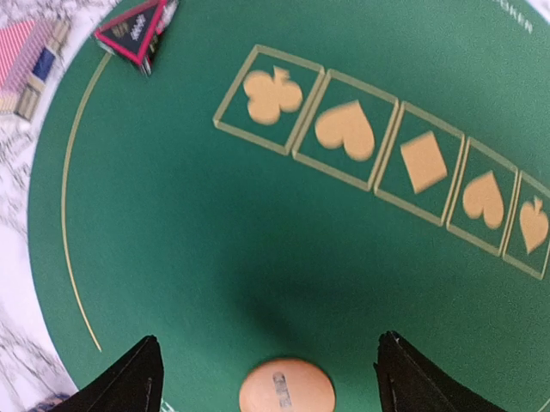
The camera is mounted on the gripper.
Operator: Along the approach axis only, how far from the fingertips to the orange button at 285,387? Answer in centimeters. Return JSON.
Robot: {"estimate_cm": 1.3}
